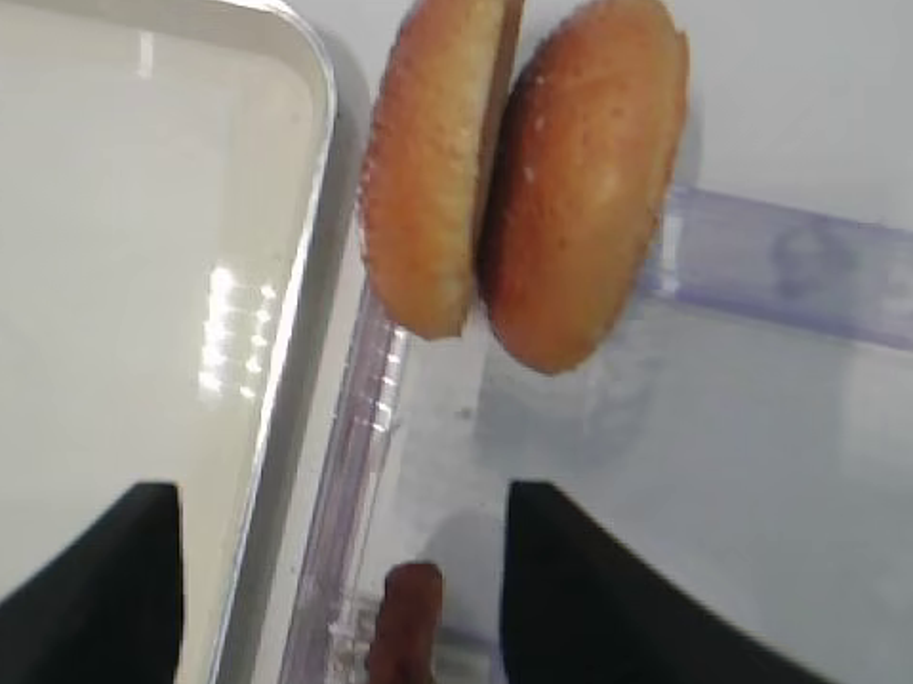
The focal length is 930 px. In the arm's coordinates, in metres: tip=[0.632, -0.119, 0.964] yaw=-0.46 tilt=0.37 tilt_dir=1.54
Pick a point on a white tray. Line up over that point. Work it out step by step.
White tray: pixel (27, 180)
Going straight down, the gripper lands at: (427, 409)
Gap right in the image: about -0.133 m
Gap up in the image: about 0.073 m
Image right, in the arm's axes = (cos(yaw), sin(yaw)) = (cos(-0.46), sin(-0.46)) = (0.896, -0.444)
Image up, in the arm's axes = (-sin(yaw), cos(yaw)) = (0.444, 0.896)
Move = gap right * image right + gap up * image up = -0.133 * (0.896, -0.444) + 0.073 * (0.444, 0.896) = (-0.087, 0.124) m
Goal = tip + move = (0.632, -0.119) + (-0.087, 0.124) = (0.545, 0.005) m
Length of the move = sqrt((-0.087)^2 + 0.124^2) = 0.151 m
Already lined up (within 0.02 m)? 0.151 >= 0.02, so no
